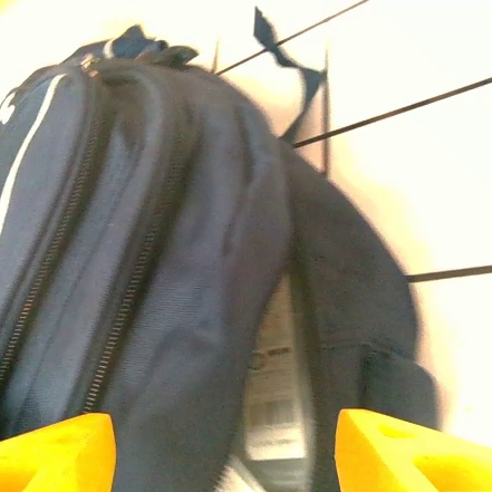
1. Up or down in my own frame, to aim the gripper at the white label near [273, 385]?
Down.
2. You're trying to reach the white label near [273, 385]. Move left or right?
Right.
